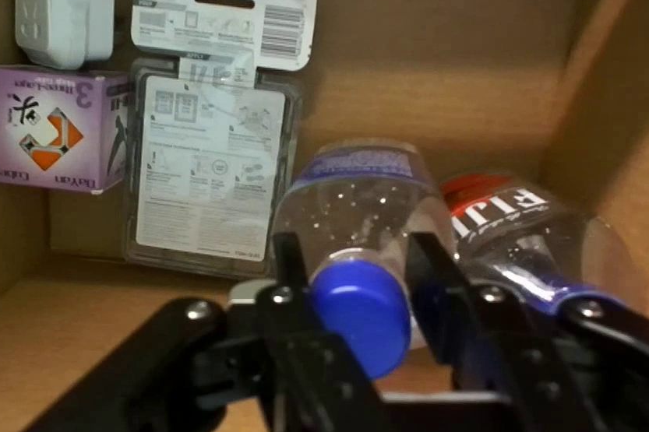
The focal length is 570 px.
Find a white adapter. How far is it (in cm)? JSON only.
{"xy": [64, 15], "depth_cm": 28.5}
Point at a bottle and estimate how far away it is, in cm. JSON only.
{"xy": [368, 206], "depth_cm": 19.0}
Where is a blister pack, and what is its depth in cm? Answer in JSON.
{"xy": [212, 163], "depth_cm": 33.4}
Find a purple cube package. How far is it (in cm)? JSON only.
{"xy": [44, 128], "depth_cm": 29.5}
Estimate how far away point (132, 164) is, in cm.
33.8
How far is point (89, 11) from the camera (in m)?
0.293
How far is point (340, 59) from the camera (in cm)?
33.0
